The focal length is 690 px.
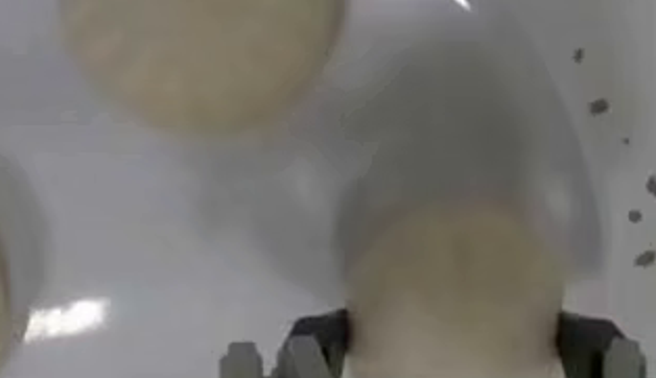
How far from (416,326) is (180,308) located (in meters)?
0.078

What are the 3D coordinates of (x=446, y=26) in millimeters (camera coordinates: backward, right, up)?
(-234, 42, 57)

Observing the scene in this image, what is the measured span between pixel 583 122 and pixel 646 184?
1.47 inches

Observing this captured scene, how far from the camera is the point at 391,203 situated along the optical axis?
241mm

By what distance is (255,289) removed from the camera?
0.237m

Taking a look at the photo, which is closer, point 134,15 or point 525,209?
point 134,15

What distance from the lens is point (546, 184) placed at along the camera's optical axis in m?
0.246

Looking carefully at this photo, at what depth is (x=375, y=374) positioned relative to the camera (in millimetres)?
228

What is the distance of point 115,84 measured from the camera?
0.221m

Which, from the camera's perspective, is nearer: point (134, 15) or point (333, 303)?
point (134, 15)

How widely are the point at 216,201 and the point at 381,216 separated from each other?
56 millimetres

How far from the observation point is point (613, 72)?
25.7 cm

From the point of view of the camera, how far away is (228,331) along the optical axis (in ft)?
0.777

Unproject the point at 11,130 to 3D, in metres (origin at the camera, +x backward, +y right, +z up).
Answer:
(-0.223, -0.096, 0.018)

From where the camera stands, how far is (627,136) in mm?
258

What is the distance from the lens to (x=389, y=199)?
0.241 m

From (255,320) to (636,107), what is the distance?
16.7cm

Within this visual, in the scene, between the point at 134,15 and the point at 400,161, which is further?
the point at 400,161

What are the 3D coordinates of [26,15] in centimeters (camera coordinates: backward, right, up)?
(-21.9, -9.0, 5.3)

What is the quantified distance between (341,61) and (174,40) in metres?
0.054

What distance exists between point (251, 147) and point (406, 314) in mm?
76
